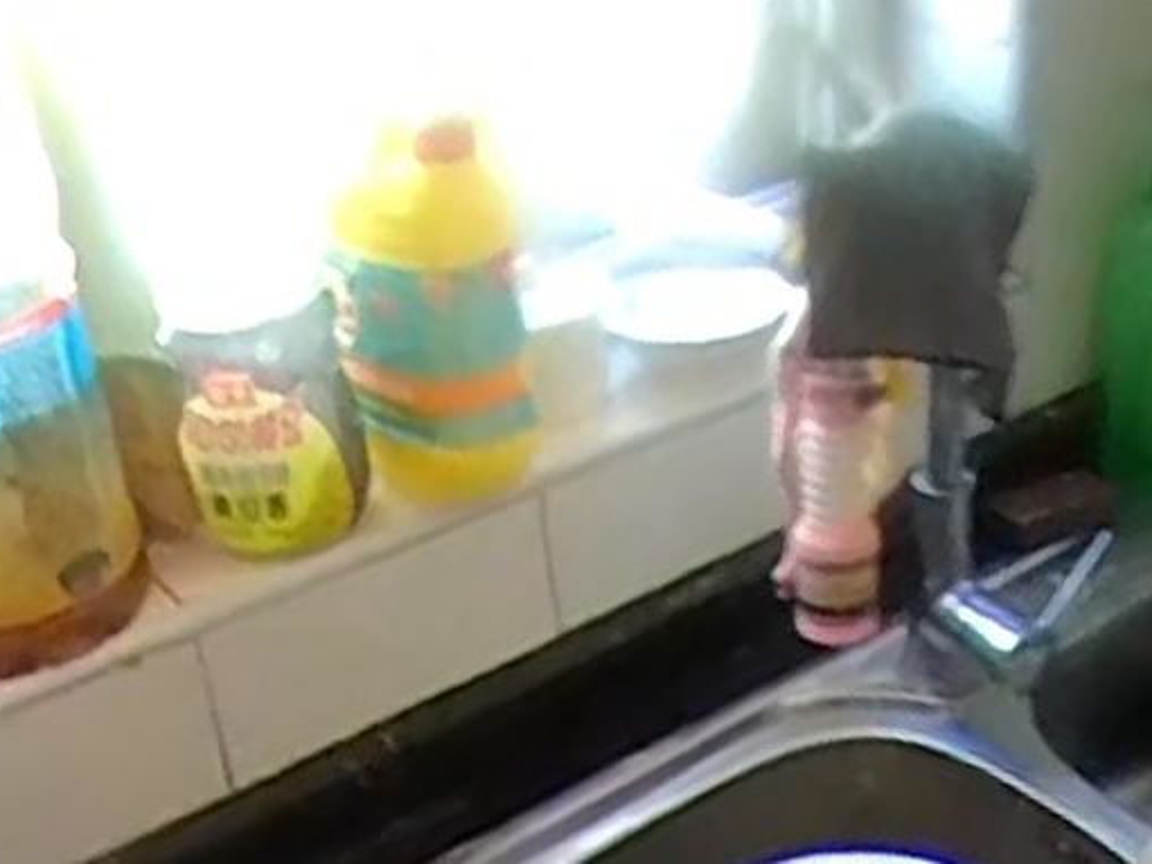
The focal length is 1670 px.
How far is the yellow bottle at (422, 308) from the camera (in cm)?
87.9
